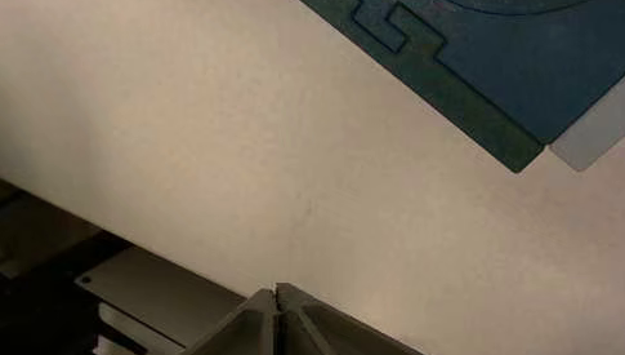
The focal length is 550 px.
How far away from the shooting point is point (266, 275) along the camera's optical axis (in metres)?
0.316

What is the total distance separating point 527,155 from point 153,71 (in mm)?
221

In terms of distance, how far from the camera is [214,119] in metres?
0.299

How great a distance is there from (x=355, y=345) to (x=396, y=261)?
0.182 m

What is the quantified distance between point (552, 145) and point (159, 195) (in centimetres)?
24.3

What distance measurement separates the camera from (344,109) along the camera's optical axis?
26.6 cm

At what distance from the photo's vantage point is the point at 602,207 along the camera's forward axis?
0.232m

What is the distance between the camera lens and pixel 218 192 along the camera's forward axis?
313mm

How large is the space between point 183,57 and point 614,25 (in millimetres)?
214

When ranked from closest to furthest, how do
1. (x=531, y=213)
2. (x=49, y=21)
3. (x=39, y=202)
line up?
(x=531, y=213)
(x=49, y=21)
(x=39, y=202)

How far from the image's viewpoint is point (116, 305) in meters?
0.495

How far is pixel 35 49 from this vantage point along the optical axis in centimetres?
34.3

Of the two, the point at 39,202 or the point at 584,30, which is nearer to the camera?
the point at 584,30

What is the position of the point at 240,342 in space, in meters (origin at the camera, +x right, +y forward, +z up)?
(-0.013, 0.098, -0.030)

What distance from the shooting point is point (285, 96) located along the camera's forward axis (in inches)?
10.90

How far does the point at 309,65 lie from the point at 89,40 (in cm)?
14.7

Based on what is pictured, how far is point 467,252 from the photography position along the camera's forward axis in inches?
10.28

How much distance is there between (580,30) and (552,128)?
0.024 m

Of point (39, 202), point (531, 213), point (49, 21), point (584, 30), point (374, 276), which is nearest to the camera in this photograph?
point (584, 30)

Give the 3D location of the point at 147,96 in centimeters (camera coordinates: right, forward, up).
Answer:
(-9.7, 31.5, 4.8)

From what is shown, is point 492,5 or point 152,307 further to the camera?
point 152,307

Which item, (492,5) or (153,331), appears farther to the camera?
(153,331)

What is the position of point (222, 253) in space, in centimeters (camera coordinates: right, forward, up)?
(-5.5, 32.5, -4.6)
